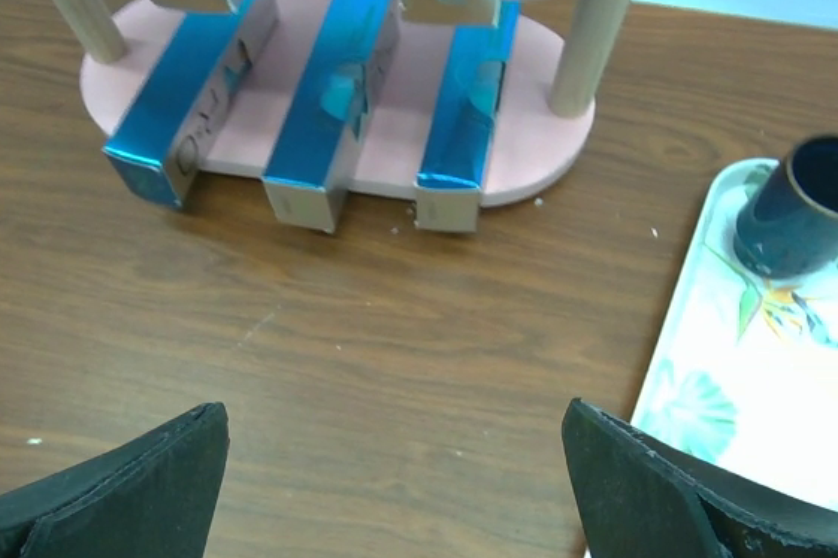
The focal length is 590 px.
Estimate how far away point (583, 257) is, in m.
0.41
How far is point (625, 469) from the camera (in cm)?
11.1
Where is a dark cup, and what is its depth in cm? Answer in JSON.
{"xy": [802, 217], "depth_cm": 33.8}
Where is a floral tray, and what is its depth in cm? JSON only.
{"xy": [756, 369], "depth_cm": 37.6}
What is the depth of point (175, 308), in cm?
41.1
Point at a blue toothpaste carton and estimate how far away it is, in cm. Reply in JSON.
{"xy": [315, 155], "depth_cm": 36.1}
